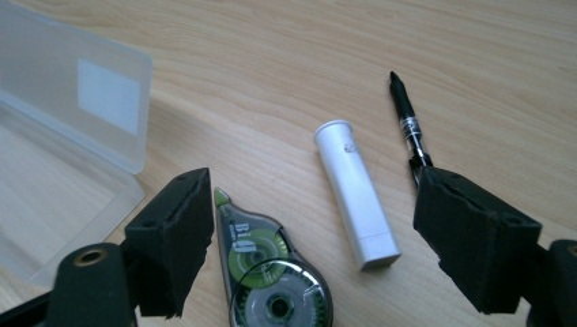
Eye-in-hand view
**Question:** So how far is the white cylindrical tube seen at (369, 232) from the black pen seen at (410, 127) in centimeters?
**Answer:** around 9.2 centimetres

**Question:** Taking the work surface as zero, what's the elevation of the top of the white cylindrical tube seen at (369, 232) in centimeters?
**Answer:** around 2.5 centimetres

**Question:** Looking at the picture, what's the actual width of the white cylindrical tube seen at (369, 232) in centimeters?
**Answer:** around 2.1 centimetres

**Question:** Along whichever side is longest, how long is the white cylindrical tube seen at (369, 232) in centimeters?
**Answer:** around 8.8 centimetres

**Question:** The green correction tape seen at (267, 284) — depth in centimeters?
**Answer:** around 14.3 centimetres

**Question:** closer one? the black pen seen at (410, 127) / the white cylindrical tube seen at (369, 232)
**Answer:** the white cylindrical tube

